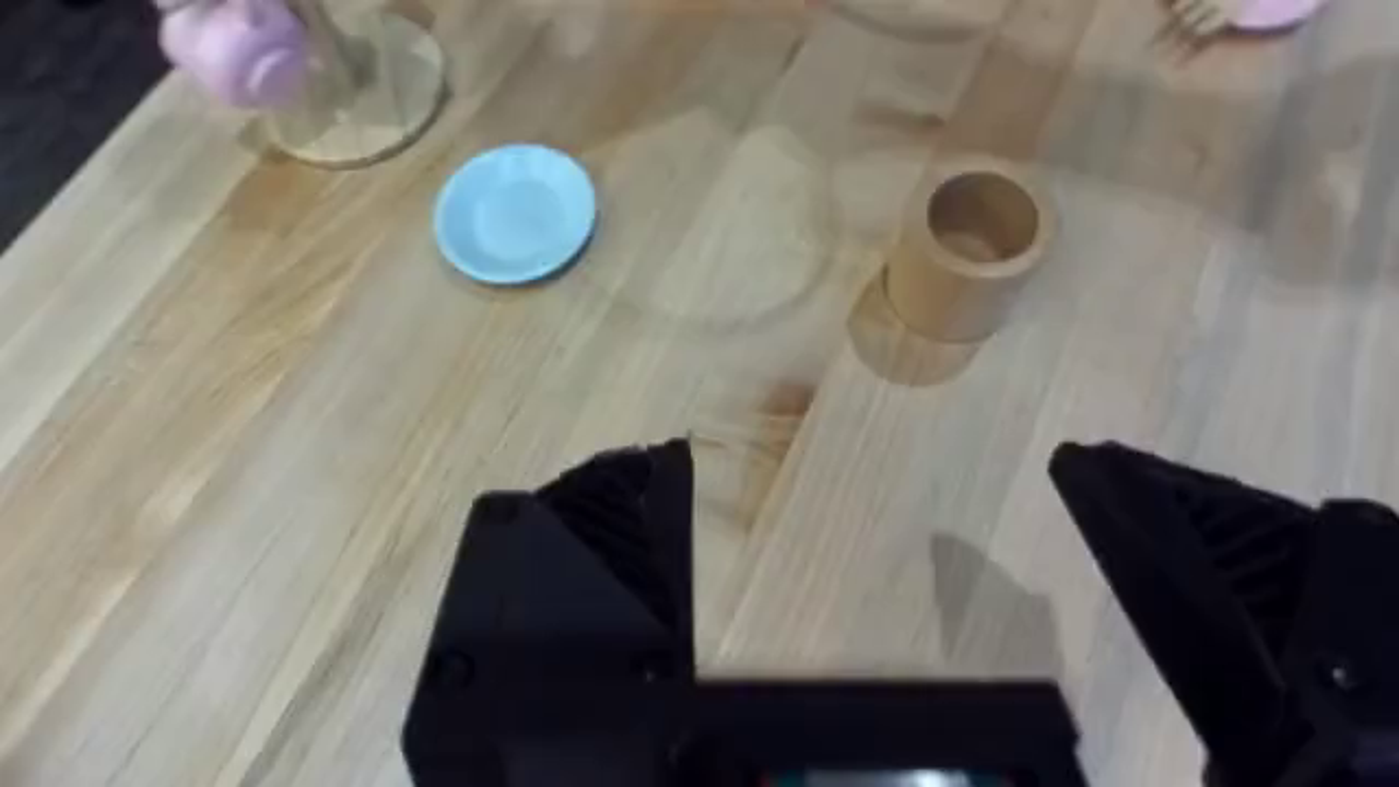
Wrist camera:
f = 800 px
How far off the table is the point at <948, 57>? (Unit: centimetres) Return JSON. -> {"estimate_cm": 0.0}
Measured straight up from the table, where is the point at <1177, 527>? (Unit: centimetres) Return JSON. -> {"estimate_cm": 21.7}
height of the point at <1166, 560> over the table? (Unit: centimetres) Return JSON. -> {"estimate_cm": 21.8}
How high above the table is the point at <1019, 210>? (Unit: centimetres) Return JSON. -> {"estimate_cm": 4.6}
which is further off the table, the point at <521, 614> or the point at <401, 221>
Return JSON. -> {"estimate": "point at <521, 614>"}
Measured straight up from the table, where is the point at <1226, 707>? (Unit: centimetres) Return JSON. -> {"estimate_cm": 22.5}
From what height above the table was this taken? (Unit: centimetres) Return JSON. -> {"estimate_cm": 33.2}
